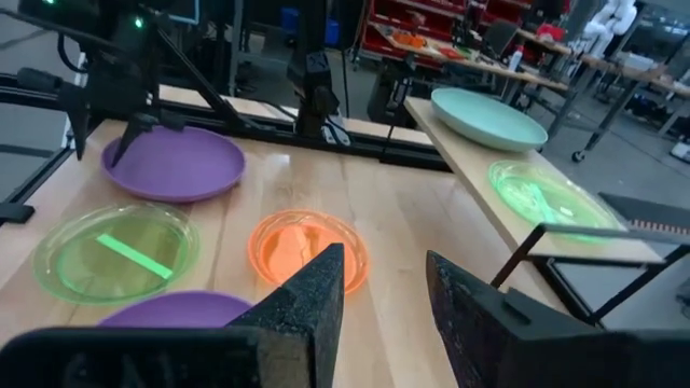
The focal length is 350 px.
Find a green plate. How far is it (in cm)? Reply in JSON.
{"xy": [111, 258], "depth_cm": 37.4}
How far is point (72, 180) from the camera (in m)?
0.453
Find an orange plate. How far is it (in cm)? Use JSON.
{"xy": [295, 233], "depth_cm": 47.7}
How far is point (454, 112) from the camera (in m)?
0.557
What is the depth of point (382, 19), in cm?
360.0
